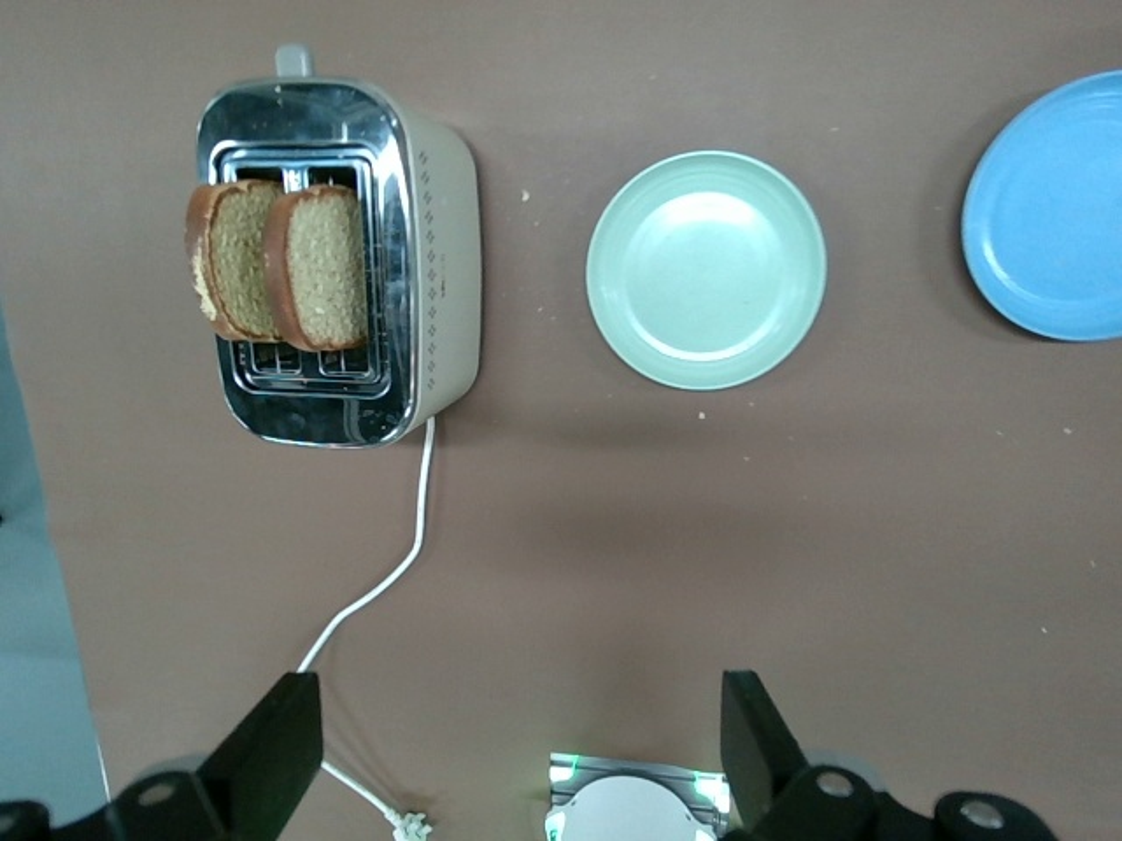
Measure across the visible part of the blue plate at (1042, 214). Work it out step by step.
True size ≈ 18.0 cm
Edge pixels: (1042, 98), (1042, 333)
Apparent size = 333 − 98 = 235 px
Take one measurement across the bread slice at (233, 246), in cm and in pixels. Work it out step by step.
True size ≈ 10.1 cm
Edge pixels: (231, 338), (235, 182)
Apparent size = √((235 − 231)² + (338 − 182)²) = 156 px
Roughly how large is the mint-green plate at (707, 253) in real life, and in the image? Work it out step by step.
True size ≈ 20.1 cm
Edge pixels: (706, 151), (706, 389)
Apparent size = 389 − 151 = 238 px
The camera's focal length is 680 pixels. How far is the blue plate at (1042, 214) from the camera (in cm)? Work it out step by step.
Depth = focal length × true size ÷ apparent size = 680 × 18.0 ÷ 235 = 52.1 cm
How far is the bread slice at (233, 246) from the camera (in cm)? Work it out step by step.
Depth = focal length × true size ÷ apparent size = 680 × 10.1 ÷ 156 = 44.0 cm
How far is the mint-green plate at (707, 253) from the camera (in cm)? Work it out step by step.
Depth = focal length × true size ÷ apparent size = 680 × 20.1 ÷ 238 = 57.4 cm
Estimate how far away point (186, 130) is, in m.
0.643
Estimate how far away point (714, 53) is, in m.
0.558
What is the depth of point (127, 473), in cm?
74.9
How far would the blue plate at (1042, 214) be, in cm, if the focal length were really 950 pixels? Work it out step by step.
Depth = focal length × true size ÷ apparent size = 950 × 18.0 ÷ 235 = 72.8 cm
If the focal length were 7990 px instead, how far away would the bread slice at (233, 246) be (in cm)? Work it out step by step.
Depth = focal length × true size ÷ apparent size = 7990 × 10.1 ÷ 156 = 517.3 cm
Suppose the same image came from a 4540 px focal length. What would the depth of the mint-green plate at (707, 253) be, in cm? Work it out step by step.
Depth = focal length × true size ÷ apparent size = 4540 × 20.1 ÷ 238 = 383.4 cm
